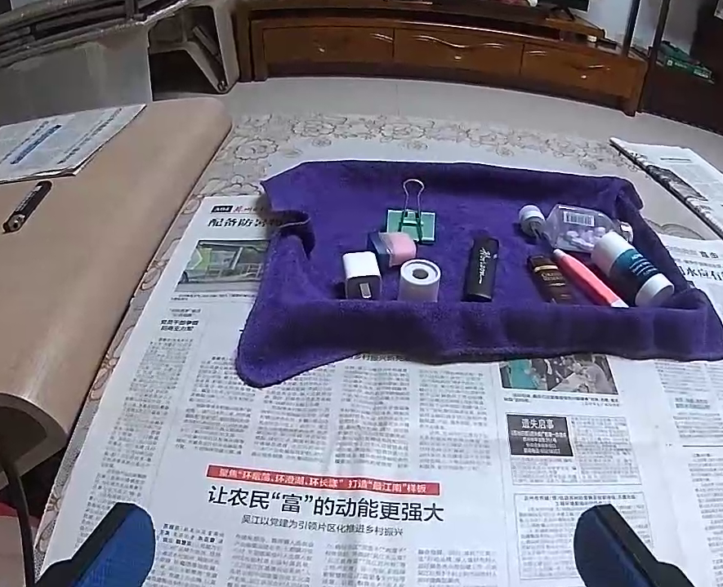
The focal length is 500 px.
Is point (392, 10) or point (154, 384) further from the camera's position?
point (392, 10)

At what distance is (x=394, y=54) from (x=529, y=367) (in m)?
2.00

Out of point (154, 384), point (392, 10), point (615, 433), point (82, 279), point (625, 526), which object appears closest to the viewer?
point (625, 526)

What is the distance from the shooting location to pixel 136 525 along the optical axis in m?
0.09

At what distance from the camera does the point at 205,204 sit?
49.0 centimetres

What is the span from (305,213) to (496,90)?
1998 mm

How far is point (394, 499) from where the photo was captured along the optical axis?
0.853 feet

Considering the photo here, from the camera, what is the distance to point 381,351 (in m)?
0.34

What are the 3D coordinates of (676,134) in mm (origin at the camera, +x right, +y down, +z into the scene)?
(1479, -817, 1979)

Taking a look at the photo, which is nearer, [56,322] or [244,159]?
[56,322]

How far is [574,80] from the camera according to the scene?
6.583 feet

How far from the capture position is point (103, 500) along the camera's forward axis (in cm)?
24.9

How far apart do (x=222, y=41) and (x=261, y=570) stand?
7.035 ft

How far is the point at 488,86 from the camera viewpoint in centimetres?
209.4

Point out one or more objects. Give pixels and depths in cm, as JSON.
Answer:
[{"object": "newspaper-covered table", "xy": [340, 531], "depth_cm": 24.4}, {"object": "white tape roll", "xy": [419, 282], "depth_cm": 34.8}, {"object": "black tube", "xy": [481, 269], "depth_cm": 38.8}, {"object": "white charger plug", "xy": [359, 275], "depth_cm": 35.5}, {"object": "purple towel", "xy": [478, 321], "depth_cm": 32.4}, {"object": "white bottle", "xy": [632, 269], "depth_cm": 37.2}]

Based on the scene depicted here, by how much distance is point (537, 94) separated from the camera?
6.842 ft

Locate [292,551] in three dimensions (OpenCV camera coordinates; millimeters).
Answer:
(-37, 133, 235)

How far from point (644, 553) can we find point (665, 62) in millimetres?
2652
